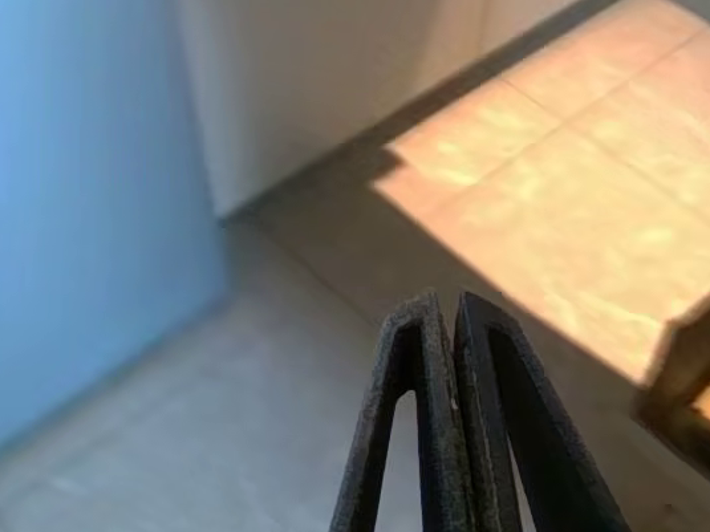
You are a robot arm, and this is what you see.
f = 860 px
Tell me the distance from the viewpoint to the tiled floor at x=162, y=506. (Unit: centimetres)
It's about 118.7 cm away.

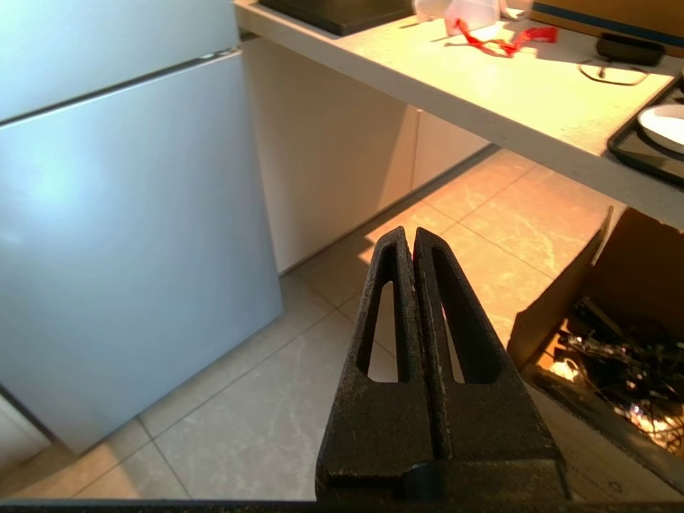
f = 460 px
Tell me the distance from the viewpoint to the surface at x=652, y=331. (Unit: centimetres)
It's about 119.9 cm away.

